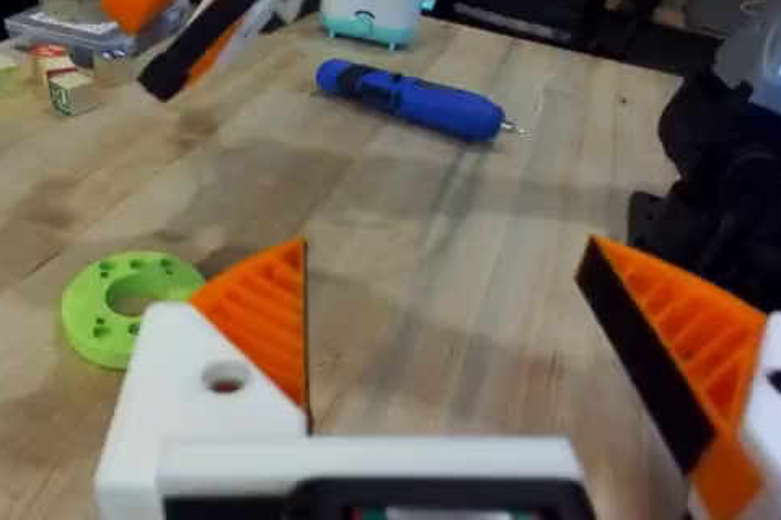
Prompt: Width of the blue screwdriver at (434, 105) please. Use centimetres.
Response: 4.1 cm.

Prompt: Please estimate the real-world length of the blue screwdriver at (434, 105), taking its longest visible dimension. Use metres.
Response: 0.222 m.

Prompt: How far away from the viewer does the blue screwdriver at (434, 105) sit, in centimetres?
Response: 60.0 cm.

